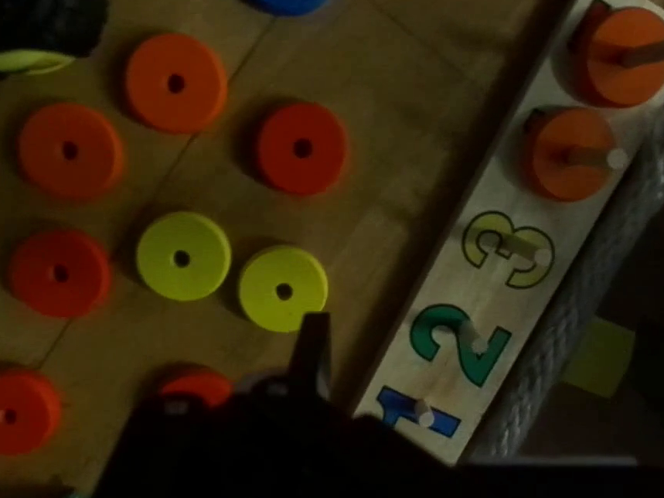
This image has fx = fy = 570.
What's the minimum gripper opening that fits around the red disc at 57,273?
a) 0.039 meters
b) 0.082 meters
c) 0.175 meters
d) 0.018 meters
a) 0.039 meters
Let me know the depth of the red disc at 57,273.
a) 0.233 meters
b) 0.107 meters
a) 0.233 meters
